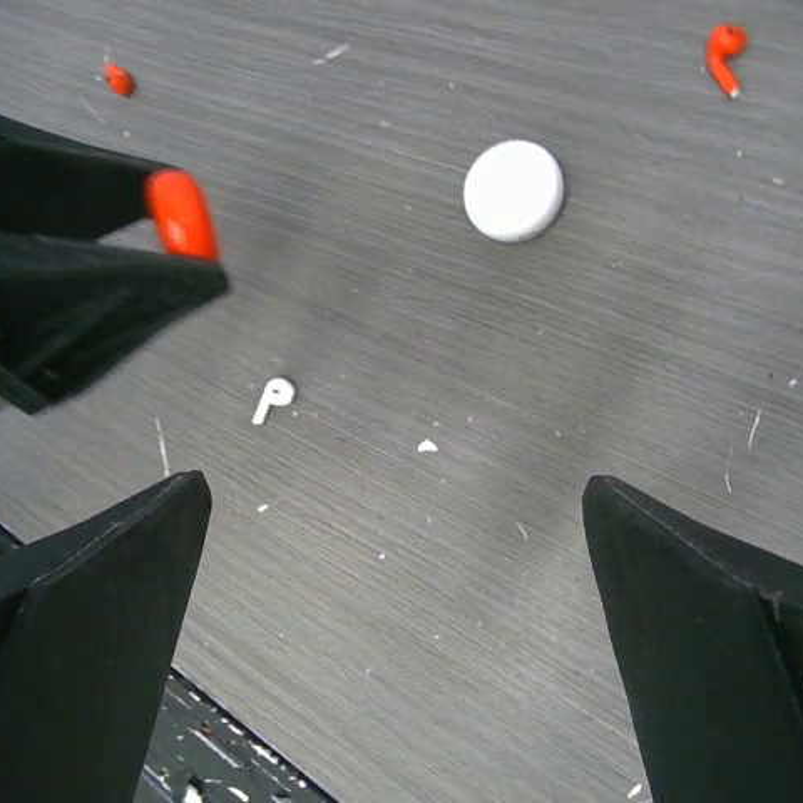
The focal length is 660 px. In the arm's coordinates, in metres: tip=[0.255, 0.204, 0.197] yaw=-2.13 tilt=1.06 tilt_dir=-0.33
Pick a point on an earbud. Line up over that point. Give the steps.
Earbud: pixel (725, 42)
Where the gripper would land: (542, 497)
Offset right in the picture ≈ 0.092 m
Offset up in the picture ≈ 0.203 m
Picture right, in the arm's axes = (cos(yaw), sin(yaw)) = (cos(-2.13), sin(-2.13)) = (-0.531, -0.848)
Picture up, in the arm's axes = (-sin(yaw), cos(yaw)) = (0.848, -0.531)
Move = offset right × picture right + offset up × picture up = 0.092 × (-0.531, -0.848) + 0.203 × (0.848, -0.531) = (0.123, -0.186) m
Goal = tip + move = (0.255, 0.204) + (0.123, -0.186) = (0.378, 0.018) m
Length of the move = √(0.123² + (-0.186)²) = 0.223 m
Lined up before the move (within 0.02 m)? 0.223 ≥ 0.02, so no
